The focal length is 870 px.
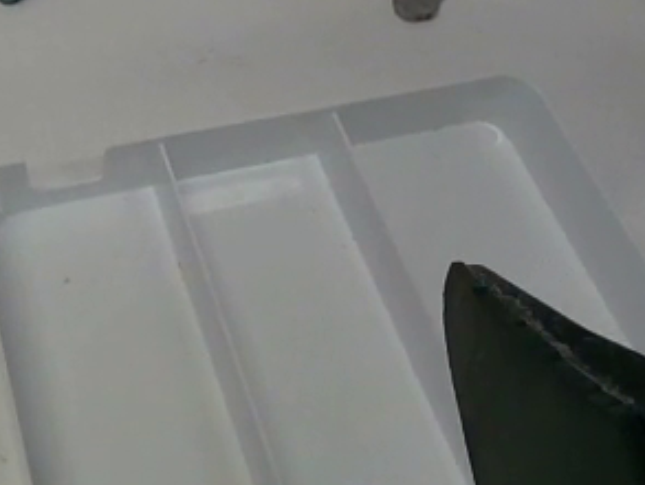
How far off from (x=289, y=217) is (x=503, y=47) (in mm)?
176

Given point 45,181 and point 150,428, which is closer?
point 150,428

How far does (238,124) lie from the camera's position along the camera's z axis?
37.4 centimetres

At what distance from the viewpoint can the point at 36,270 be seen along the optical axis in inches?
13.53

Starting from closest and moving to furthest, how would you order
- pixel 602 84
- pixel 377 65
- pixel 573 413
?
pixel 573 413 → pixel 377 65 → pixel 602 84

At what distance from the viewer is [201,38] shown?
0.431 metres

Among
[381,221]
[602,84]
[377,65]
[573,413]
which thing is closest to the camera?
[573,413]

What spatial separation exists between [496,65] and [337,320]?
187 mm

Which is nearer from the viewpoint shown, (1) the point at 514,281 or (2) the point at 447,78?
(1) the point at 514,281

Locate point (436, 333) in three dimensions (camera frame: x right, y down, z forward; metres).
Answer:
(0.047, 0.038, 0.373)

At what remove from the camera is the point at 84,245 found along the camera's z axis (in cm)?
35.5

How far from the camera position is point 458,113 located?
433mm

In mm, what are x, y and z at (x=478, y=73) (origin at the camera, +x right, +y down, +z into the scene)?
(82, -90, 463)

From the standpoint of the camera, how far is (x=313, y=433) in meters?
0.340

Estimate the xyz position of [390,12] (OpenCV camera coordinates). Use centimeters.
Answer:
(3.7, -12.6, 47.2)

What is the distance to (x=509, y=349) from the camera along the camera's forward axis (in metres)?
0.118

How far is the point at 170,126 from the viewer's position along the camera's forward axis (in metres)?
0.401

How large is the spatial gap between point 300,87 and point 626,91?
0.183m

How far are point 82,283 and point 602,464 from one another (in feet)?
0.937

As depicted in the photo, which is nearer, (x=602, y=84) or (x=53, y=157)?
(x=53, y=157)

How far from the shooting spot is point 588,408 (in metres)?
0.092

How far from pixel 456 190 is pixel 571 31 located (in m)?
0.148

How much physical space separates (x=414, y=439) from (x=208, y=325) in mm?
93
